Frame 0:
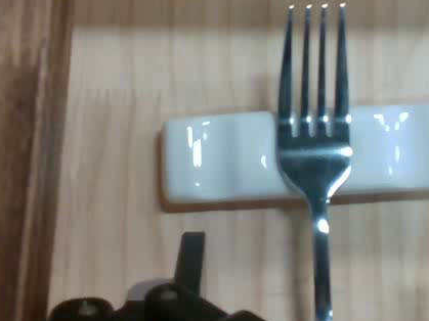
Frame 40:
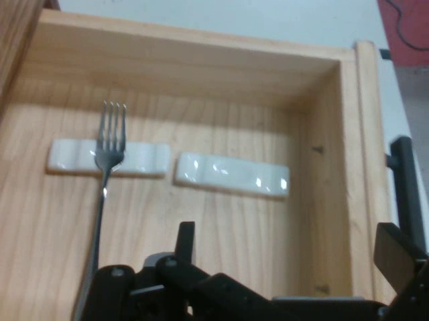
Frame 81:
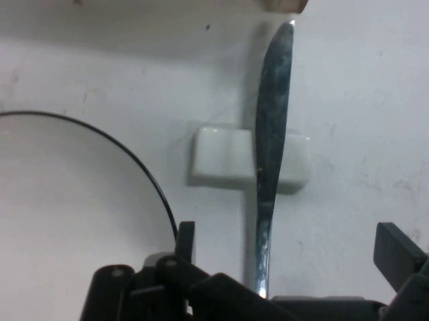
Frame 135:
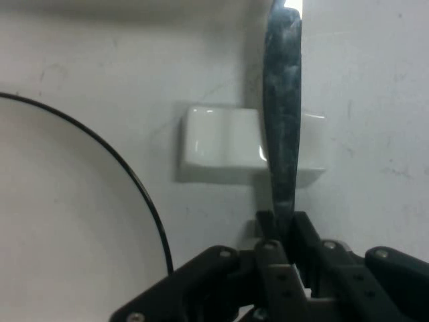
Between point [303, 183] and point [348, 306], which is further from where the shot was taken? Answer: Point [303, 183]
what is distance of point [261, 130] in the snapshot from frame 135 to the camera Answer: 209 mm
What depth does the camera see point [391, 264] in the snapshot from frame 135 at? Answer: 127 mm
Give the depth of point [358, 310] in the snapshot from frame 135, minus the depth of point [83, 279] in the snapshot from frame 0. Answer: -138 mm
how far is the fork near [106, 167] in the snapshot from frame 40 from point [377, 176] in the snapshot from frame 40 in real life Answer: 234 mm
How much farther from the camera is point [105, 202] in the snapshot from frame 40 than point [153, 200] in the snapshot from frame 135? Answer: 162 mm
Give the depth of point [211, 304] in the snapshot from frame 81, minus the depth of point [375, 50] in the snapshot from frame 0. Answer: -137 mm
